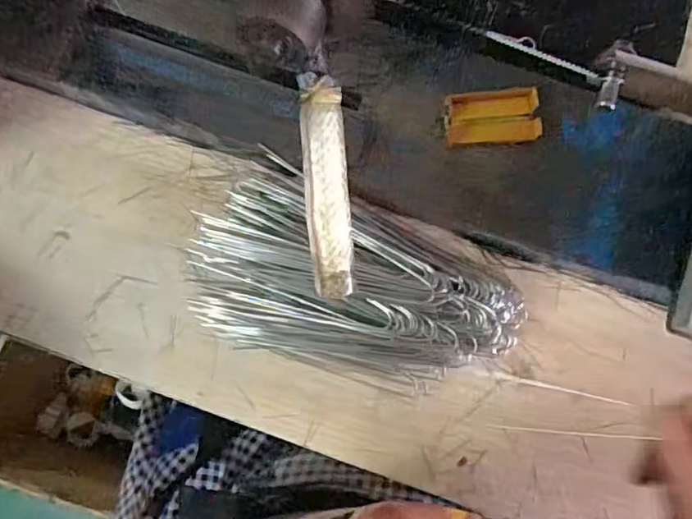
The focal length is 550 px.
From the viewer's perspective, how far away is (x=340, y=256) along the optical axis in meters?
0.24

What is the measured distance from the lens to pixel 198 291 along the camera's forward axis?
35.8 cm

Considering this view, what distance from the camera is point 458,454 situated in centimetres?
35.0

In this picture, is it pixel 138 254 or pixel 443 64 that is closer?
pixel 443 64

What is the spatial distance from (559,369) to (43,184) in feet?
1.18

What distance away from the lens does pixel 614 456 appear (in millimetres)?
347

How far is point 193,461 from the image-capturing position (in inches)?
15.61

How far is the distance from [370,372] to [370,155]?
13.4 centimetres

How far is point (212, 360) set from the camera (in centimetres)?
35.6

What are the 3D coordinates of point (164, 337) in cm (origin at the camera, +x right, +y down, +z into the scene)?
(-11.7, 5.0, 35.7)

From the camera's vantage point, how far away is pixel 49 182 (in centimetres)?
36.9

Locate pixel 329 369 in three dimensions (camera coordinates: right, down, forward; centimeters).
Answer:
(-1.1, 6.9, 34.9)

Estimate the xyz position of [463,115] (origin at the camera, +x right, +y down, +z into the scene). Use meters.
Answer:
(0.068, -0.083, 0.320)

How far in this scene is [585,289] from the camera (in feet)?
1.19

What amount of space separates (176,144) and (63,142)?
7.5cm

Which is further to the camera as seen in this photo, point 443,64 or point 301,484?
point 301,484

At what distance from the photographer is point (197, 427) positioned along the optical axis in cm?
40.7

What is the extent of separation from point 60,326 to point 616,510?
372 mm

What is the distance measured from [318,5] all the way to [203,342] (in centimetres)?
22.4

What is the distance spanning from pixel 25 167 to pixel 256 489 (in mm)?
261
